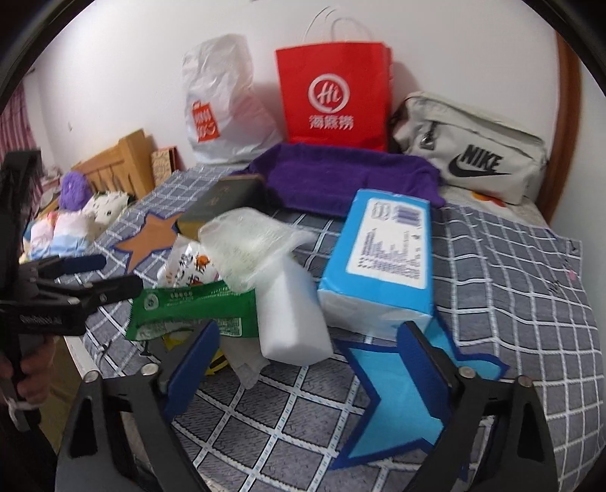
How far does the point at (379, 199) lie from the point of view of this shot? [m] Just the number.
0.246
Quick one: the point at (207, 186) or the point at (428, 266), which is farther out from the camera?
point at (207, 186)
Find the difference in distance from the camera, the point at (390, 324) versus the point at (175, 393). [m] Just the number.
0.110
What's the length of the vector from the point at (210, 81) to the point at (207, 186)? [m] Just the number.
0.240
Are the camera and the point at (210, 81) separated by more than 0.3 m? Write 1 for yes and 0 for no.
1
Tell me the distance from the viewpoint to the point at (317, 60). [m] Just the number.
0.341
